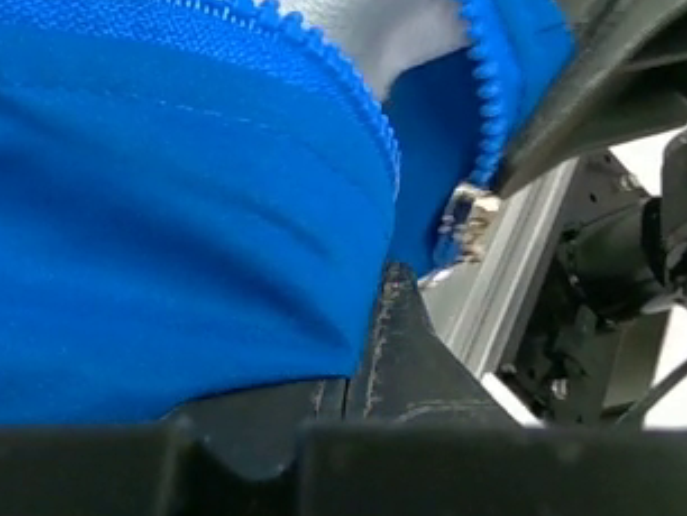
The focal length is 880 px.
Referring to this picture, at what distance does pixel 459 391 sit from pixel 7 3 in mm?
65

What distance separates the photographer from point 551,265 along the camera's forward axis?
1.640 feet

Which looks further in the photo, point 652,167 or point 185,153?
point 652,167

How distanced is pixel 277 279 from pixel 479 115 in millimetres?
77

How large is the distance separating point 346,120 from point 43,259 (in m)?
0.039

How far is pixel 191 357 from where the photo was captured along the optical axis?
0.297 feet

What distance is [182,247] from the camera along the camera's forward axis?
9.6 centimetres

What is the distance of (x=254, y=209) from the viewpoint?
97 millimetres

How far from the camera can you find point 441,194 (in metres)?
0.168

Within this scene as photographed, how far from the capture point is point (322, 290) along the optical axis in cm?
9.7

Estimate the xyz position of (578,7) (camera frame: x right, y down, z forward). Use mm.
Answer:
(46, -48, 165)

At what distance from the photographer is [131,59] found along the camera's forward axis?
101 millimetres

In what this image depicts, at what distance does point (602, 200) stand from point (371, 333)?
470 millimetres

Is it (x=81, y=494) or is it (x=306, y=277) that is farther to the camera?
(x=306, y=277)

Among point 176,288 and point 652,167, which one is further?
point 652,167

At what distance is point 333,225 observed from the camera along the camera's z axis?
0.102 metres

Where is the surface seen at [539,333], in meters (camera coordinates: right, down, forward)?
(0.108, 0.041, 0.482)

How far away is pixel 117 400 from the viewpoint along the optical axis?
9.0 centimetres

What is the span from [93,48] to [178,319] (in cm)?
3.3

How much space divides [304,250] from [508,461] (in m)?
0.066

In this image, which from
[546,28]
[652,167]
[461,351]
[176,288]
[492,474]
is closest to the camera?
[492,474]

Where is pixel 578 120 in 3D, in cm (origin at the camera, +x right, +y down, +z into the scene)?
(4.8, -2.8, 17.4)

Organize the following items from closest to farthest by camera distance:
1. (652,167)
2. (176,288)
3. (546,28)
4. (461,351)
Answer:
(176,288) < (546,28) < (461,351) < (652,167)
